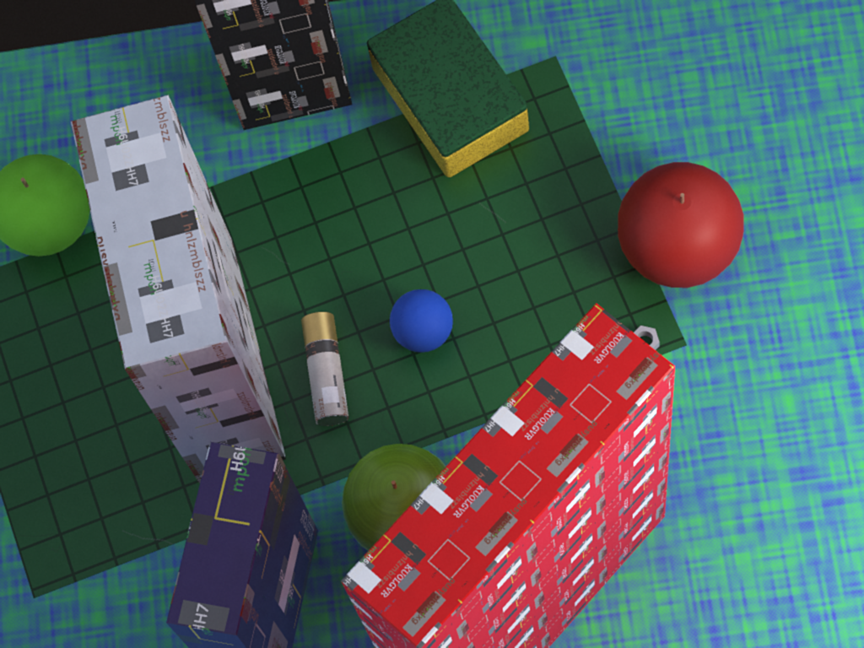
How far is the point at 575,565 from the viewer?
3.955 ft

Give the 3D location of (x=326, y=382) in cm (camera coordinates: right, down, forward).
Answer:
(-6.6, 3.7, 136.0)

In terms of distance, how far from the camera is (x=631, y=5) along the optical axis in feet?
4.787

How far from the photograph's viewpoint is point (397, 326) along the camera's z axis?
135.7 cm

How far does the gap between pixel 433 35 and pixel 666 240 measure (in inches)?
8.67

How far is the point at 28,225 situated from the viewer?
1380mm

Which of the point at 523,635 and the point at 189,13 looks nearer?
the point at 523,635

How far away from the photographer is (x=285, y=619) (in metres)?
1.288

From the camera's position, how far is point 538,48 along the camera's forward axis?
1.453m

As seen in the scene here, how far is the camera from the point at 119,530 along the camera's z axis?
135.9 centimetres

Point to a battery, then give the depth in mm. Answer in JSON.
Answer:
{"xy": [325, 369], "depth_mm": 1363}

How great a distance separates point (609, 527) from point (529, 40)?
15.40 inches

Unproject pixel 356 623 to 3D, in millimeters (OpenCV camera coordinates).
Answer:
(-46, 184, 1327)

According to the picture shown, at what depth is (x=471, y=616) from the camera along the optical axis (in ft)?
3.528

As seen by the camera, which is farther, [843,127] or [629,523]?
[843,127]

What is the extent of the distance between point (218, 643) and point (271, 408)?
0.204 meters

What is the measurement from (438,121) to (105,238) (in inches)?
11.42

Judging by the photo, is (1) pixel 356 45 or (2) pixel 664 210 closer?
(2) pixel 664 210
